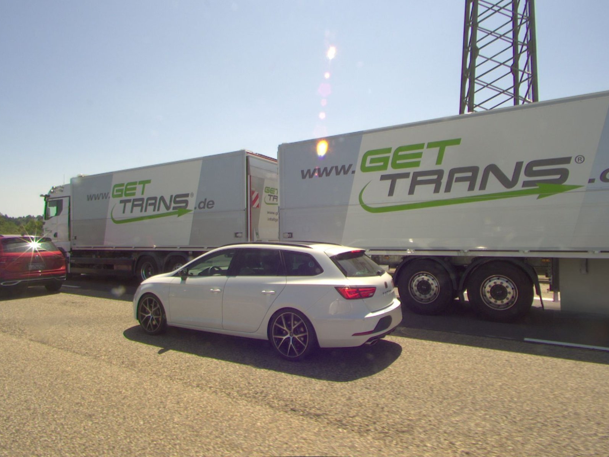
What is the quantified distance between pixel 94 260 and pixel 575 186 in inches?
535

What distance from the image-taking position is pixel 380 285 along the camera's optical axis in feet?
15.2

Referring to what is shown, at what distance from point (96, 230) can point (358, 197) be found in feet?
31.8

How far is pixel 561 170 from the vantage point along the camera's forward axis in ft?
19.9

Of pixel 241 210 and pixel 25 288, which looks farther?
pixel 25 288

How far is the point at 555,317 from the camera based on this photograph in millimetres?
7017

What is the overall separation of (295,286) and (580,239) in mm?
4873

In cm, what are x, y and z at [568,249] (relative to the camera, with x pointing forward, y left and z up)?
(597, -424, -33)

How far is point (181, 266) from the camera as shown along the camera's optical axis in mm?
5693

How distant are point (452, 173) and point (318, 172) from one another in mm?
2866

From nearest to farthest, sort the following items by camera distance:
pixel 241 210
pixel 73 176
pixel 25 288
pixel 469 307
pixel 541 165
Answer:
1. pixel 541 165
2. pixel 469 307
3. pixel 241 210
4. pixel 25 288
5. pixel 73 176

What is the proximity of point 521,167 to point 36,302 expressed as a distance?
35.8ft

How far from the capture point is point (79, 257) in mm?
13333

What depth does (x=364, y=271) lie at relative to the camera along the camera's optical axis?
4.77m

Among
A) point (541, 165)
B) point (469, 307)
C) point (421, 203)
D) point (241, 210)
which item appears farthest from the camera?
point (241, 210)

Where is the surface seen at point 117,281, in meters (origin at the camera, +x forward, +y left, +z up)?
(13.34, 6.67, -1.81)

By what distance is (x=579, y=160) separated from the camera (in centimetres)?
592

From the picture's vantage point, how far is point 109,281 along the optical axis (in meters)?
13.3

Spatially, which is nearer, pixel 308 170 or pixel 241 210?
pixel 308 170

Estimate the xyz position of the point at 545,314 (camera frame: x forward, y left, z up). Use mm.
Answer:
(7289, -4731, -1629)

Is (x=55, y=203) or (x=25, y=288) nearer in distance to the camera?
(x=25, y=288)

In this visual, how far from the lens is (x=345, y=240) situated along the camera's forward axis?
8034 millimetres

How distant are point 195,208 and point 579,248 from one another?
874 cm
